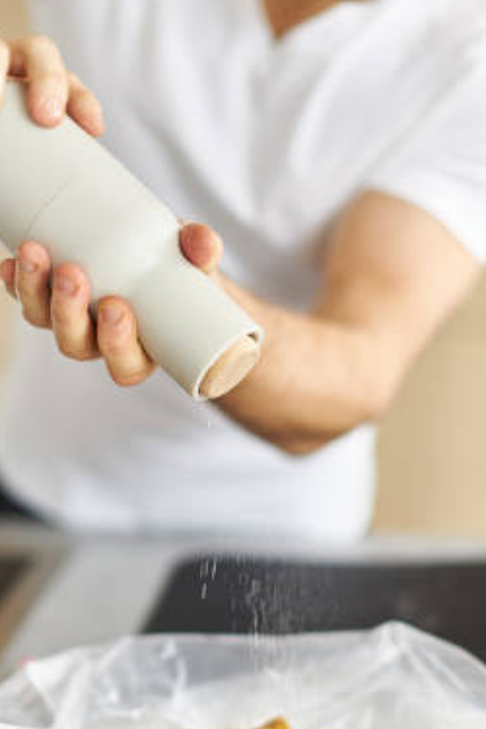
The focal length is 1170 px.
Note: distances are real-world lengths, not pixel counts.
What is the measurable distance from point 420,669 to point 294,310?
440 millimetres

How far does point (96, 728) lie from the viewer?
0.68 metres

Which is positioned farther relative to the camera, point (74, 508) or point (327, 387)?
point (74, 508)

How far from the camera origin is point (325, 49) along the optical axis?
971 mm

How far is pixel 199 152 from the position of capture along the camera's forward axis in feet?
3.27

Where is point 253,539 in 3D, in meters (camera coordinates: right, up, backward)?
(0.01, -0.16, -1.04)

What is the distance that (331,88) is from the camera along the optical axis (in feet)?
3.20

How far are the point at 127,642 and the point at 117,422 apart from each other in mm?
408

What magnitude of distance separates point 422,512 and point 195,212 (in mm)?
950

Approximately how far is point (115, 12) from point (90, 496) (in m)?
0.47

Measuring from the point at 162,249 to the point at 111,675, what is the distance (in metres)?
0.31

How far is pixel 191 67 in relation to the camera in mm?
1004

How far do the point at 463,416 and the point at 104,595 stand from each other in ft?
3.31

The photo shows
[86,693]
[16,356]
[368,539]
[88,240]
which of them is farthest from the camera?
[16,356]

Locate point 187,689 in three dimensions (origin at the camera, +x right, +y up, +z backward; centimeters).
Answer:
(-3, -20, -73)

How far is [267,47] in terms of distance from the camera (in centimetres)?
99

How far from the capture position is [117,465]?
115cm

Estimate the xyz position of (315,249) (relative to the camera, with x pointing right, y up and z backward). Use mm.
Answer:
(65, 102, -1045)

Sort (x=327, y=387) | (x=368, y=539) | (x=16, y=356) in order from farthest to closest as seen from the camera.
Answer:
1. (x=16, y=356)
2. (x=368, y=539)
3. (x=327, y=387)

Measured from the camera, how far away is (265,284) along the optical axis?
3.49 feet

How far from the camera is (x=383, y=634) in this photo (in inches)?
28.9

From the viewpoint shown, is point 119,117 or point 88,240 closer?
point 88,240

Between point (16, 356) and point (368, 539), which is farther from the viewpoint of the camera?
point (16, 356)
